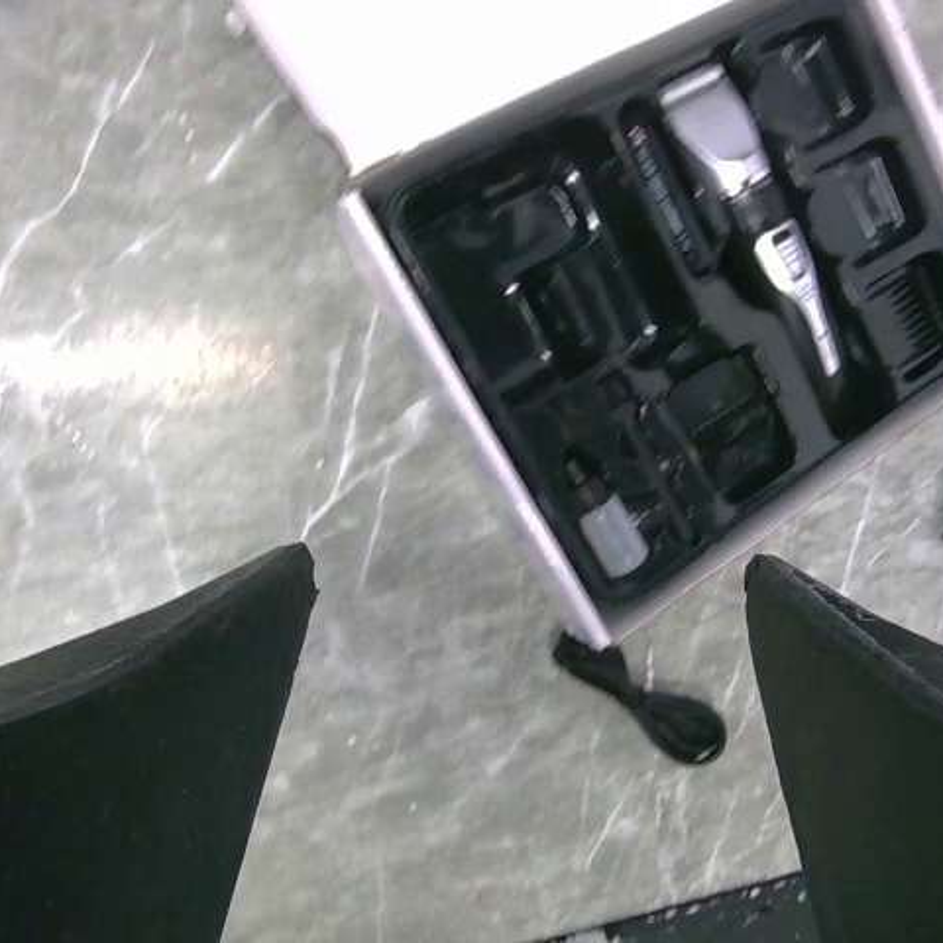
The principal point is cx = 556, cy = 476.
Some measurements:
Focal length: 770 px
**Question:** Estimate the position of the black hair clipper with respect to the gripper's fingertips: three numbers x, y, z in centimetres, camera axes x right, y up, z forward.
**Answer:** (7.5, 17.8, 19.8)

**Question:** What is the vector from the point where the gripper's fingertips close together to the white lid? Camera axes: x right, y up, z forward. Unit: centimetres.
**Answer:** (-5.6, 16.6, 13.2)

